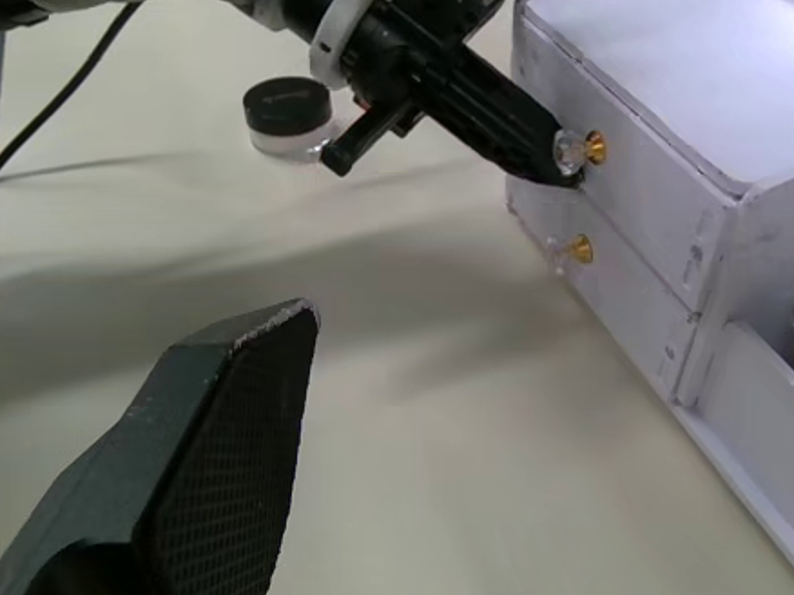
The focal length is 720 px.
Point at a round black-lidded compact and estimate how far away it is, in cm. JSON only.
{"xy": [285, 117], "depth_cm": 41.7}
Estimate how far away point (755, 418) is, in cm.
25.2
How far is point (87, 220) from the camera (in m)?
0.38
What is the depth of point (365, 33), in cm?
26.7
